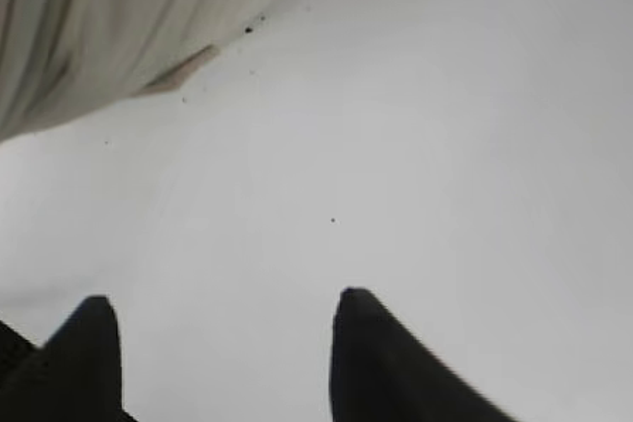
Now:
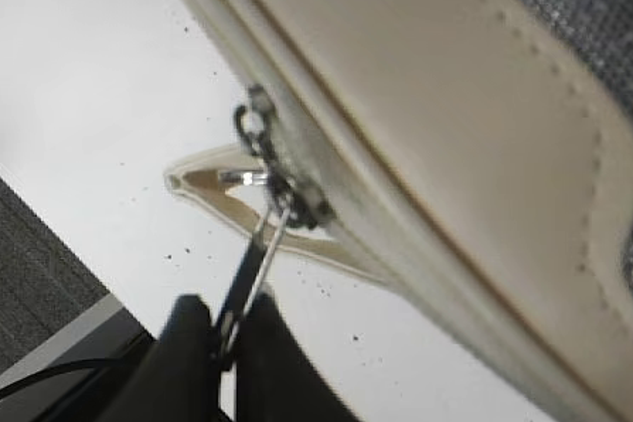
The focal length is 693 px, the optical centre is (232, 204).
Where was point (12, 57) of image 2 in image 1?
out of view
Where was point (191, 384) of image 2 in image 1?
on the gripper
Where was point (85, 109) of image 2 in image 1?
out of view
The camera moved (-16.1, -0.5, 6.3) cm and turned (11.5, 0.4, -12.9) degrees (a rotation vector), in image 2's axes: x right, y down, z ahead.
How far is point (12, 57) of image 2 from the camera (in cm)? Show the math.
Same point in image 1: out of view, so can't triangulate
Estimated depth ≈ 32.6 cm
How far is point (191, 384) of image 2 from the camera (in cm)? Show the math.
Same point in image 1: it moves with the camera, so can't triangulate
Estimated depth ≈ 8.8 cm
